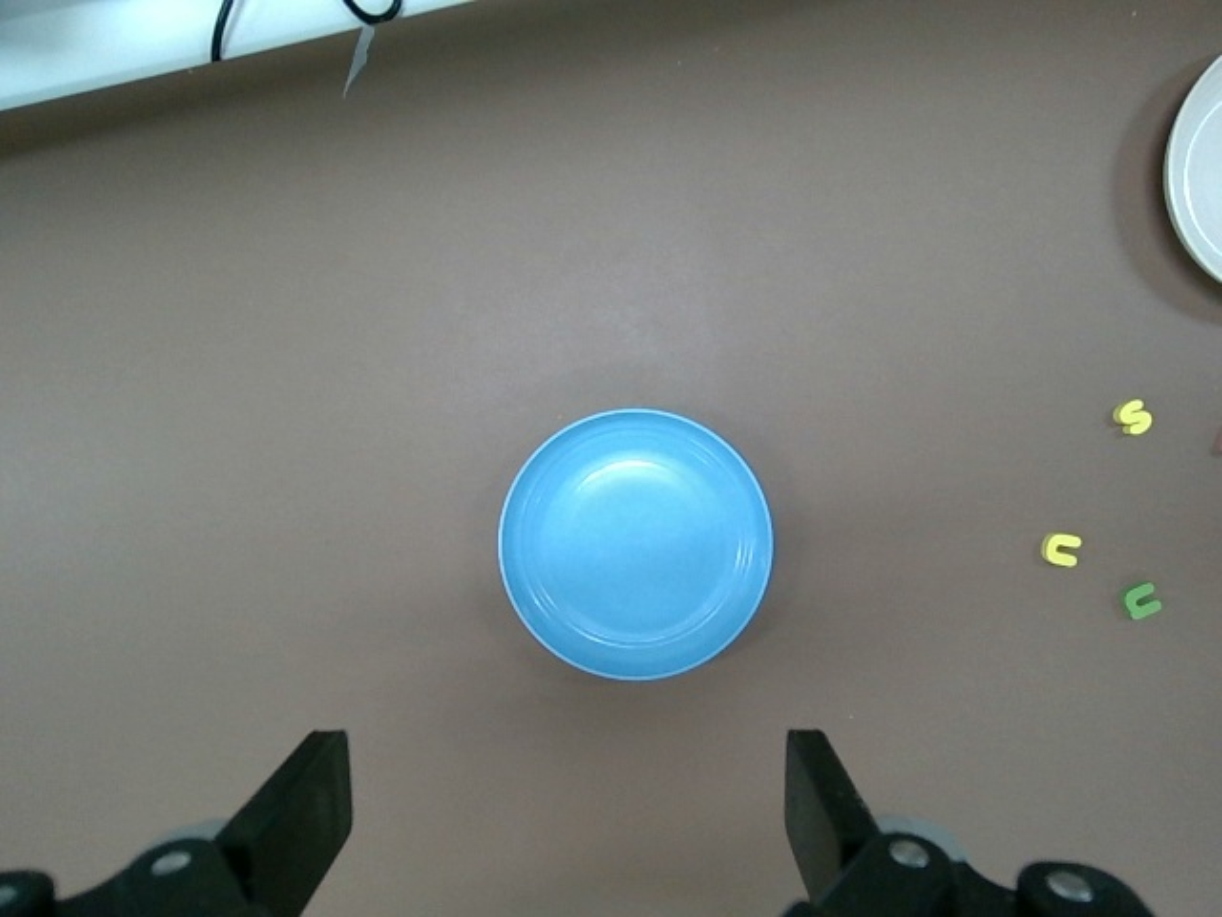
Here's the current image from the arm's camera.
- I'm curious how wide the round mid-blue plate is. [m] Format: JSON
- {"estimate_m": 0.196}
- the depth at the round mid-blue plate in m? Format: JSON
- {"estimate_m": 0.552}
